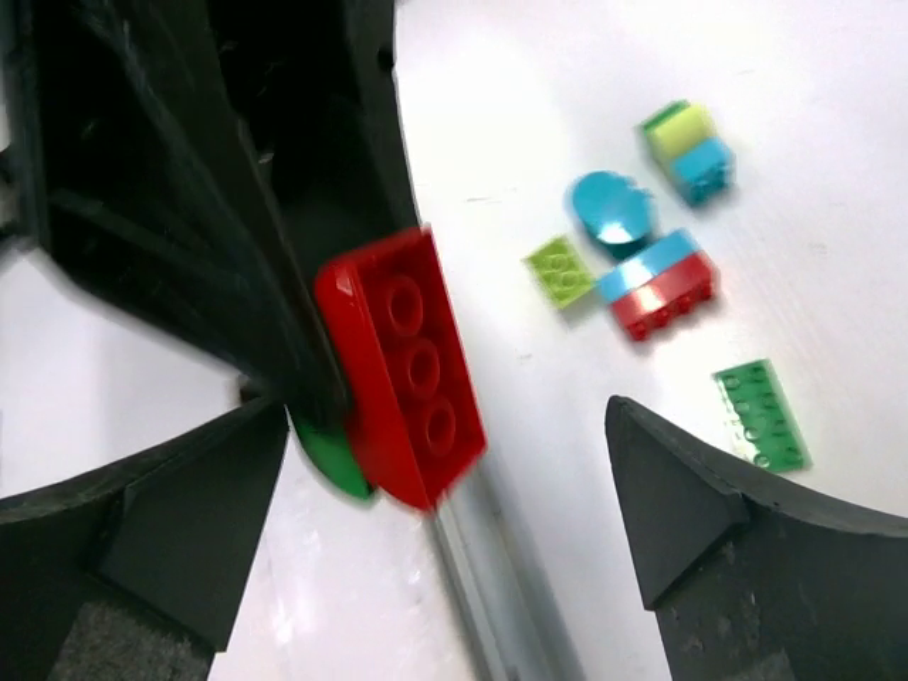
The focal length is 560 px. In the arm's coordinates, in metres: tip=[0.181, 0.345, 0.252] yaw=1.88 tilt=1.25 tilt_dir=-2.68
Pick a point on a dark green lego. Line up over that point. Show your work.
Dark green lego: pixel (763, 429)
Where the gripper would land: (444, 408)
Gap right in the picture ≈ 0.089 m
Gap up in the picture ≈ 0.026 m (measured in the arm's xy plane; from this camera angle, the point appears below the landing spot)
Picture right, in the arm's axes = (cos(yaw), sin(yaw)) = (cos(1.88), sin(1.88)) = (-0.304, 0.953)
Picture up, in the arm's axes = (-sin(yaw), cos(yaw)) = (-0.953, -0.304)
Move = gap right × picture right + gap up × picture up = 0.089 × (-0.304, 0.953) + 0.026 × (-0.953, -0.304) = (-0.052, 0.077) m
New position = tip + move = (0.181, 0.345) + (-0.052, 0.077) = (0.129, 0.422) m
Length of the move = √((-0.052)² + 0.077²) = 0.093 m
Lined up before the move (within 0.02 m)? 0.093 ≥ 0.02, so no
